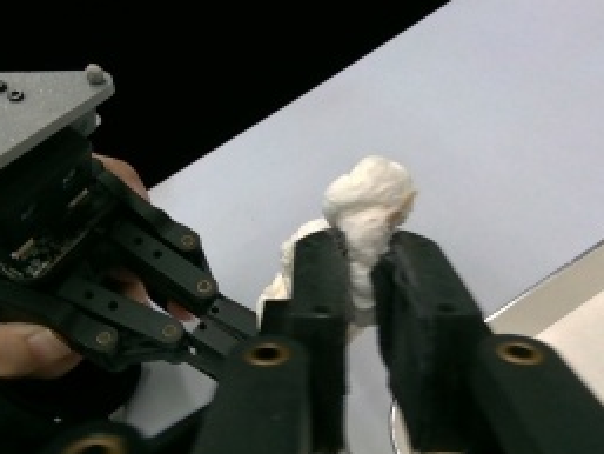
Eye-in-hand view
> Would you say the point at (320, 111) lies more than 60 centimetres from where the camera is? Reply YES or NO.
NO
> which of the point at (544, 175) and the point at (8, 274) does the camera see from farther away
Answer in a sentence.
The point at (544, 175) is farther.
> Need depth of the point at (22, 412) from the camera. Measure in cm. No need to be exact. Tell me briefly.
Somewhere near 25 centimetres.
